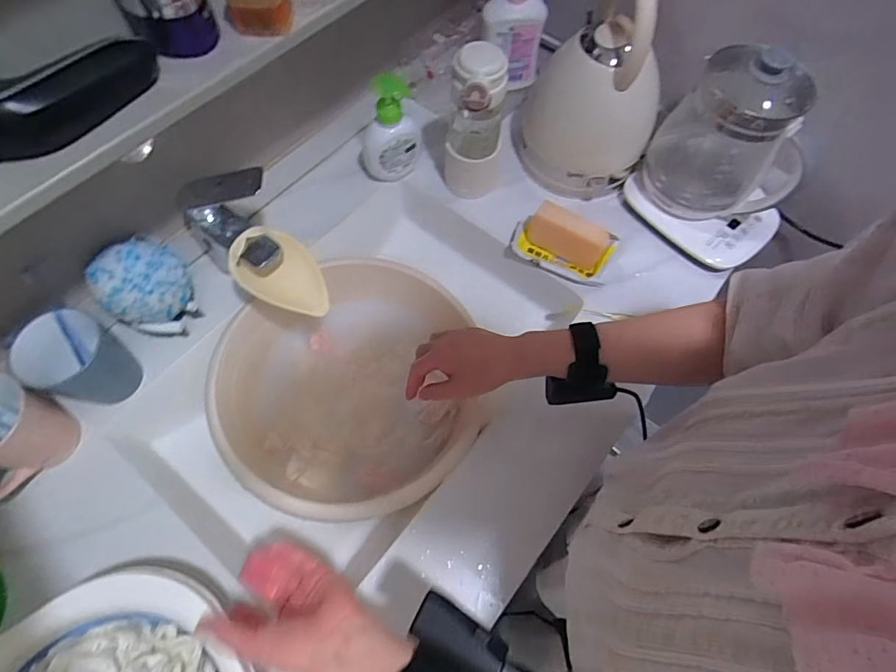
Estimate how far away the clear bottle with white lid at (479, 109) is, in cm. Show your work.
Opposite edges: (483, 41), (468, 198)
Actual span ≈ 21.4 cm
Span in the image = √((483 − 468)² + (198 − 41)²) = 158 px
Focal length ≈ 480 px
Distance = focal length × actual span ÷ span in the image = 480 × 21.4 ÷ 158 = 65.0 cm
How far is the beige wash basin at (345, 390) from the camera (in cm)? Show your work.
Opposite edges: (205, 408), (484, 408)
Actual span ≈ 37.2 cm
Span in the image = 484 − 205 = 279 px
Distance = focal length × actual span ÷ span in the image = 480 × 37.2 ÷ 279 = 64.0 cm
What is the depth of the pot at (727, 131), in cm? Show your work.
Opposite edges: (784, 50), (668, 213)
Actual span ≈ 26.3 cm
Span in the image = √((784 − 668)² + (213 − 50)²) = 200 px
Distance = focal length × actual span ÷ span in the image = 480 × 26.3 ÷ 200 = 63.1 cm
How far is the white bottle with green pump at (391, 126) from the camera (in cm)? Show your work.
Opposite edges: (396, 72), (380, 181)
Actual span ≈ 15.6 cm
Span in the image = √((396 − 380)² + (181 − 72)²) = 110 px
Distance = focal length × actual span ÷ span in the image = 480 × 15.6 ÷ 110 = 68.1 cm
